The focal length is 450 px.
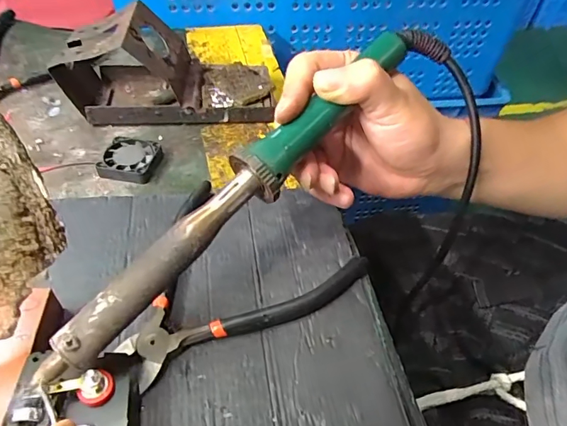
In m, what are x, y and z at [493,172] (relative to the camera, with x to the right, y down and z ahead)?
(0.145, -0.028, 0.312)

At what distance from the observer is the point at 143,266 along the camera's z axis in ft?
0.70

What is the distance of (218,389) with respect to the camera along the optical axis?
0.785 ft

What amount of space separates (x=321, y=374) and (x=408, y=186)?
0.433 feet

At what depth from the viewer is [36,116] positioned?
0.40 m

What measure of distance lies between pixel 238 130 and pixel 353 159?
5.21 inches

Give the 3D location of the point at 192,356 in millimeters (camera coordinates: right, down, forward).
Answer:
(-51, 80, 252)

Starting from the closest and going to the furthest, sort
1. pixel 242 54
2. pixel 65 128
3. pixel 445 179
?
pixel 445 179 < pixel 65 128 < pixel 242 54

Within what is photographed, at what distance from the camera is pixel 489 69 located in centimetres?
67.3

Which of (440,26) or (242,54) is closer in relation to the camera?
(242,54)

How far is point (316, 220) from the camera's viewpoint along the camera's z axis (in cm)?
32.4

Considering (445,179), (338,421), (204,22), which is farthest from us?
(204,22)

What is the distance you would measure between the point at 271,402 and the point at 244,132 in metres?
0.24

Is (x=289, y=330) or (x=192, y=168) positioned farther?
(x=192, y=168)

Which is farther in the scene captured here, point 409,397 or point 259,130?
point 259,130

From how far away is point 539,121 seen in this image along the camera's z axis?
1.146ft

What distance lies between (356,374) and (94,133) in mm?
290

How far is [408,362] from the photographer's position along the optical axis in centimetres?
42.0

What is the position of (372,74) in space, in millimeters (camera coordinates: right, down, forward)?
(47, -73, 238)

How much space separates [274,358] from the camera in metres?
0.25

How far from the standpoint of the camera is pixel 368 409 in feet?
0.77

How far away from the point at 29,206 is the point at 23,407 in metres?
0.09

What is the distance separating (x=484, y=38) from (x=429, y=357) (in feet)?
1.50
